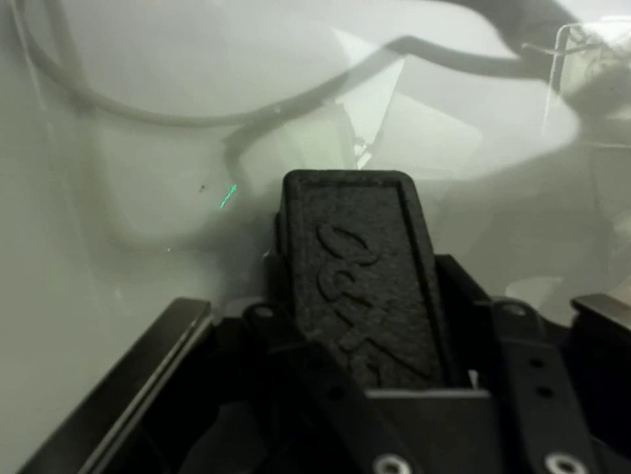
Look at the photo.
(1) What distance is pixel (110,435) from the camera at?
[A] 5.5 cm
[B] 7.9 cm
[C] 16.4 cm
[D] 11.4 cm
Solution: B
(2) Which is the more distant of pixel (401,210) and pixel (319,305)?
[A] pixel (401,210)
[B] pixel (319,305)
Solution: A
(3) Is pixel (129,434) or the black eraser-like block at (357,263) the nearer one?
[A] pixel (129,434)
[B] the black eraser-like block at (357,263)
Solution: A
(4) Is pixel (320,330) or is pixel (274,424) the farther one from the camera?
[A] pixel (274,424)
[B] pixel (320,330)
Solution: B
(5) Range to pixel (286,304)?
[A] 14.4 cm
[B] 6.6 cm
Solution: A
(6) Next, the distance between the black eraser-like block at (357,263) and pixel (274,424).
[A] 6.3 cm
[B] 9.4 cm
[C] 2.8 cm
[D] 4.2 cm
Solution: A
